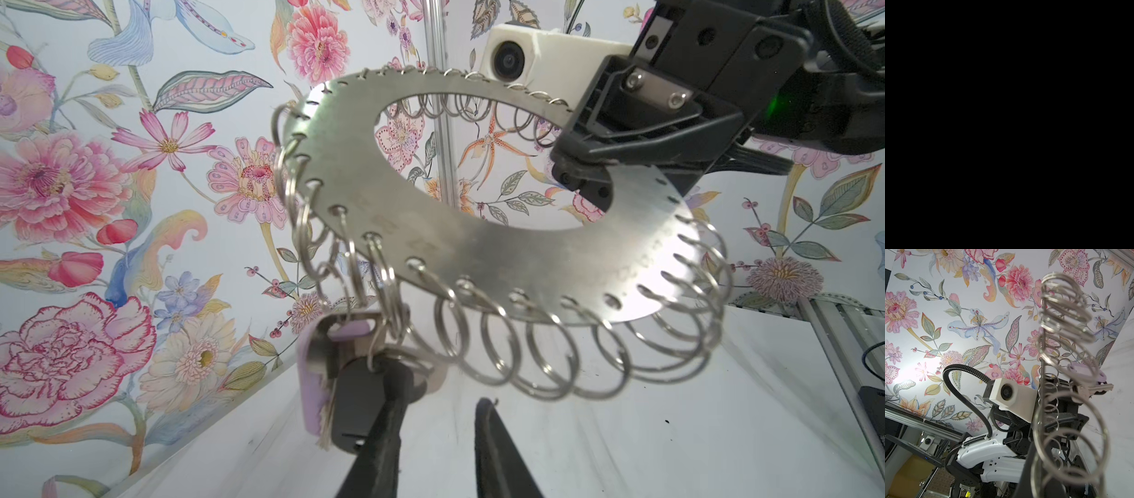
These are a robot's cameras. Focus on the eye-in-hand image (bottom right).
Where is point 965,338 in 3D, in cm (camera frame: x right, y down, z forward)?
(-18.8, -14.7, 72.7)

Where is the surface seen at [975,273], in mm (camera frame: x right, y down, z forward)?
(-136, -386, 647)

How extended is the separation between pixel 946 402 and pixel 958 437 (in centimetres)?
16.5

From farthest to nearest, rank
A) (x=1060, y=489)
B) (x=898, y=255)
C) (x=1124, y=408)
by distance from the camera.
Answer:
(x=898, y=255) → (x=1124, y=408) → (x=1060, y=489)

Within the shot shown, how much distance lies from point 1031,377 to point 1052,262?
0.481 m

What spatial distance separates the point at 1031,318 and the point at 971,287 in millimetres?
272

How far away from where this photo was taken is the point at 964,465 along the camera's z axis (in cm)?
47.4

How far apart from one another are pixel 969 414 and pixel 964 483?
35.1cm

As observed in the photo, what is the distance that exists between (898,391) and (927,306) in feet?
1.289

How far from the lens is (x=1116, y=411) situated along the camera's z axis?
46.1 cm

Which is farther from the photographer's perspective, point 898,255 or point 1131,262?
point 898,255

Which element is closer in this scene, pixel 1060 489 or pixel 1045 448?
pixel 1060 489

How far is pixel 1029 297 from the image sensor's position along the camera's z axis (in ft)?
2.126

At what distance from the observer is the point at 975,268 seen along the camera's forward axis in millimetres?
641

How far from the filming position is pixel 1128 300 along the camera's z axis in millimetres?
594

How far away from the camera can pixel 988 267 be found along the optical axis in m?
0.634

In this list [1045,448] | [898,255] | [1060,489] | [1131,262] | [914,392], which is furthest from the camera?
[914,392]

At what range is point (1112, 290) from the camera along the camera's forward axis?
59.3cm

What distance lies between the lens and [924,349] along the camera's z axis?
29.97 inches

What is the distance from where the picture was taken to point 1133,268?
55.5 cm

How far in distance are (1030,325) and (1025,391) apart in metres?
0.491

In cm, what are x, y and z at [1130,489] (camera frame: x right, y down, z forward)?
(28.9, 26.2, 34.3)

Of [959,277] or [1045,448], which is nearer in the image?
[1045,448]
